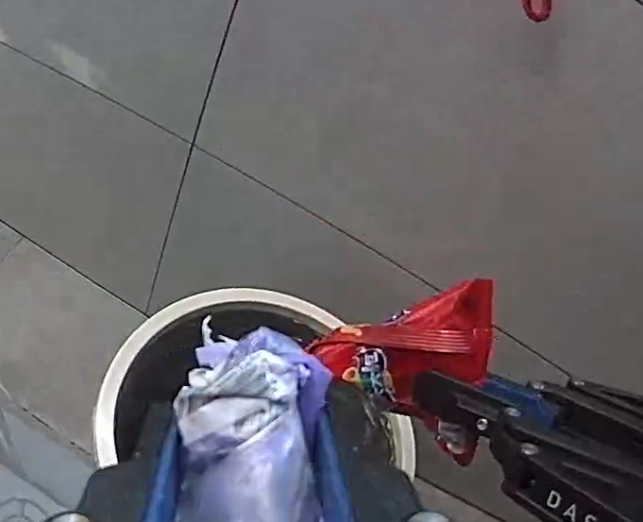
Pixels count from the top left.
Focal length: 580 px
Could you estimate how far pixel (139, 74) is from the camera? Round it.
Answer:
19 inches
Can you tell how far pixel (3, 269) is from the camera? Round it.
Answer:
27 inches
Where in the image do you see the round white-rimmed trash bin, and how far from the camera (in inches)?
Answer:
(126, 378), 16 inches
